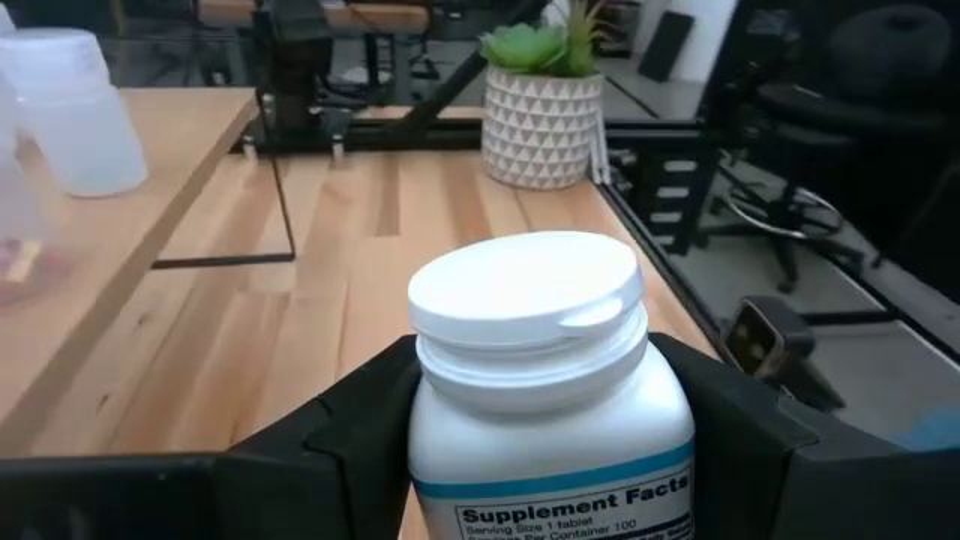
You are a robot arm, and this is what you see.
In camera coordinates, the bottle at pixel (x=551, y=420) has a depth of seven centimetres.
